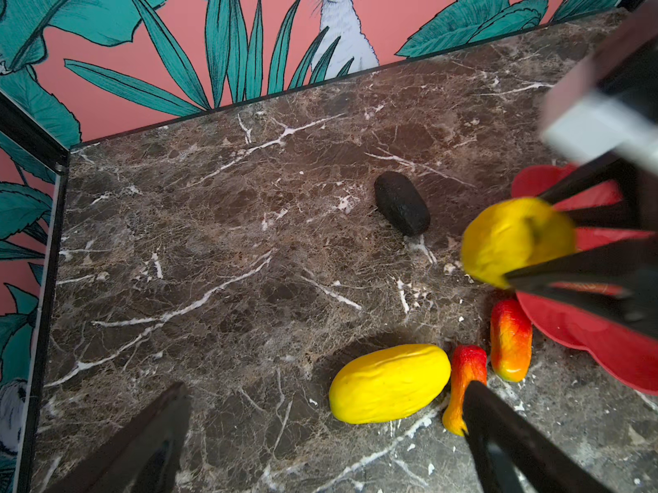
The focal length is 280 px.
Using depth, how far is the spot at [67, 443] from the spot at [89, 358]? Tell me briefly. I get 7.9 centimetres.
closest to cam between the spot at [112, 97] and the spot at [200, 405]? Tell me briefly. The nearer one is the spot at [200, 405].
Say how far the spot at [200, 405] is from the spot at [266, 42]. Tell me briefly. Somewhere around 49.8 centimetres.
